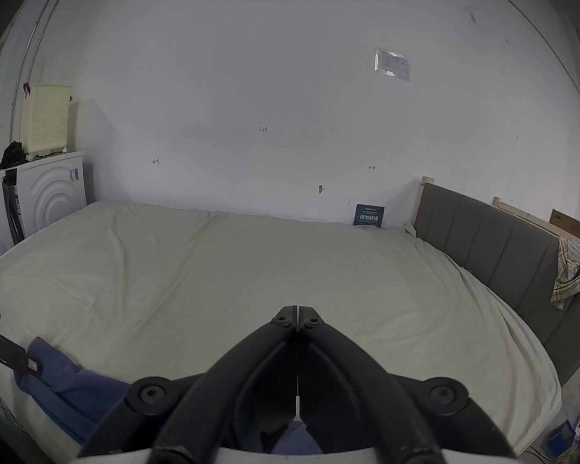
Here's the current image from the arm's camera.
- Less than 30 cm between the lens and pixel [385, 328]?
- no
- How far apart, point to point, are pixel [206, 366] and pixel [178, 234]?
- 58.8 cm
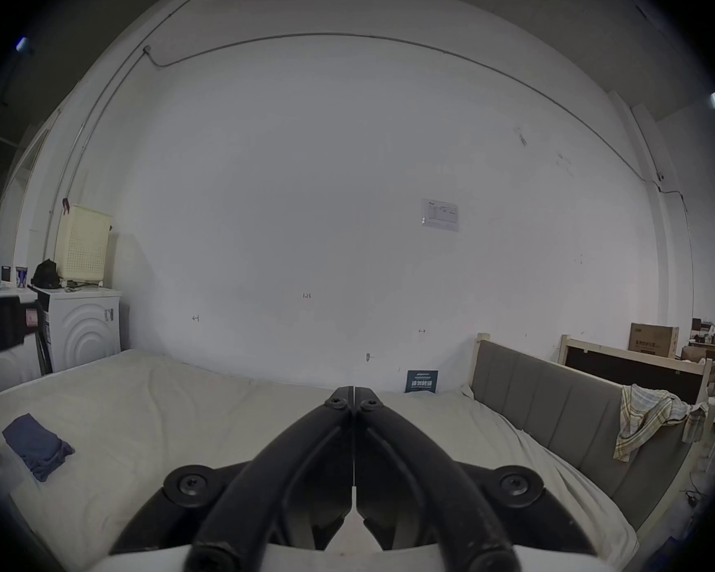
- Less than 90 cm between the lens and pixel [274, 267]?
- no
- How far apart, point to point, are pixel [343, 279] and pixel [519, 211]?
- 122.8 cm
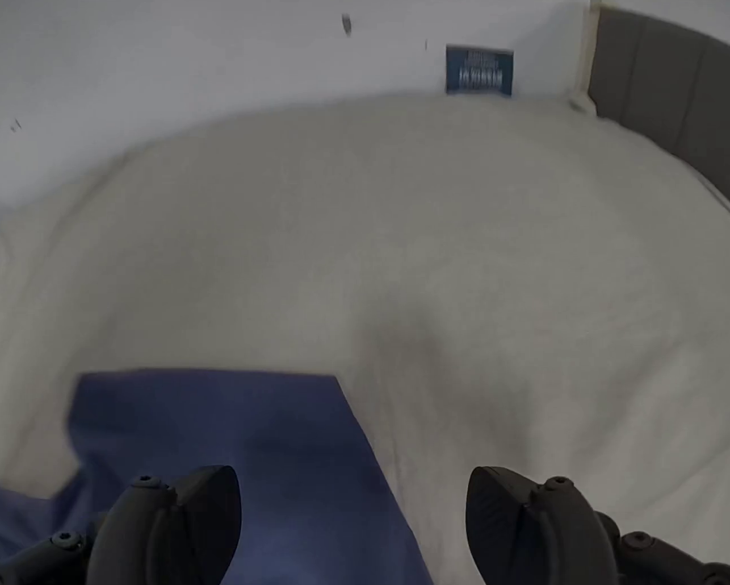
- Less than 41 cm between the lens and pixel [395, 279]?
- yes
- How far apart, point to point, are pixel [395, 279] and pixel [263, 535]?
- 17.2 cm
